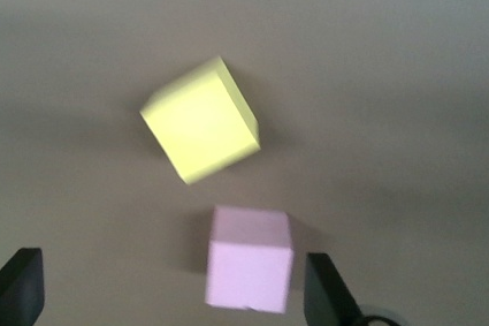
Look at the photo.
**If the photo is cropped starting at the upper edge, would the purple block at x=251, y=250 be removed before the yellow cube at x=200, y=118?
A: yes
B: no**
B

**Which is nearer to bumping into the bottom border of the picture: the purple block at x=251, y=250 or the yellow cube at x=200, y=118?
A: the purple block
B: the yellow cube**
A

